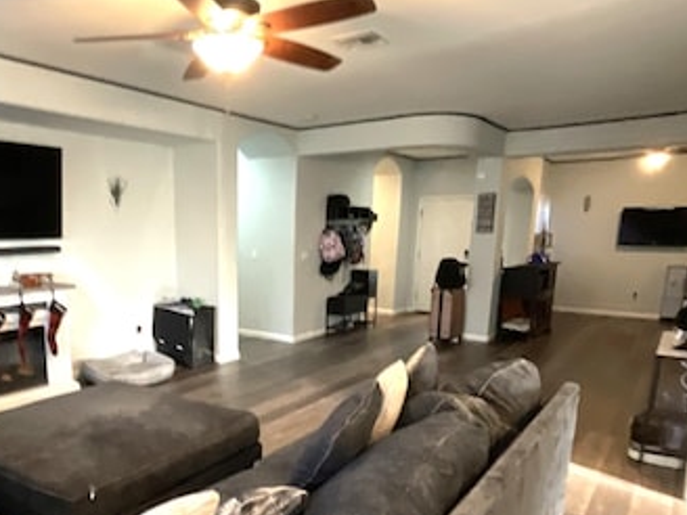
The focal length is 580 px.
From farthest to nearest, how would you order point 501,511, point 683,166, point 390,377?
point 683,166 > point 390,377 > point 501,511

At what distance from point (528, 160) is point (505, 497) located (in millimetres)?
7240

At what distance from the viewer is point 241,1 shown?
2.65m

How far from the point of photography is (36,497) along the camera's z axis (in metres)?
1.84

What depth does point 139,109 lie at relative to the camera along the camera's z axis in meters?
4.71

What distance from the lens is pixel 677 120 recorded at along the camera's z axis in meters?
6.56

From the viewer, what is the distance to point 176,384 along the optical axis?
16.1ft

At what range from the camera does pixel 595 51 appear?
427 centimetres

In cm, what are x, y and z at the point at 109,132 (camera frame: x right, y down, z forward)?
(-209, -109, 506)

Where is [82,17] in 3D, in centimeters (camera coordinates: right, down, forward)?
(-143, -128, 315)

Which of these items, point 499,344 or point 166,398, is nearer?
point 166,398

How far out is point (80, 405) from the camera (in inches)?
102

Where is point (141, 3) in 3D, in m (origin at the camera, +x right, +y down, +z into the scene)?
(-1.05, -1.27, 3.03)

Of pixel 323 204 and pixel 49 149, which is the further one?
pixel 323 204

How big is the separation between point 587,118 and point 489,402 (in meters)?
5.23

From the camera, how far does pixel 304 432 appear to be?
376cm

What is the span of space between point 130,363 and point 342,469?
156 inches

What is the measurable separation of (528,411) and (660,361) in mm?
1754

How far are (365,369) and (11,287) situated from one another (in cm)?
325

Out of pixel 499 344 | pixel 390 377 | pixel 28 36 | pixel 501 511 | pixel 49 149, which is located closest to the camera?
pixel 501 511

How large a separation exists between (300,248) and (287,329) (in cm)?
98

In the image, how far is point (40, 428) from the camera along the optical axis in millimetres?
2293
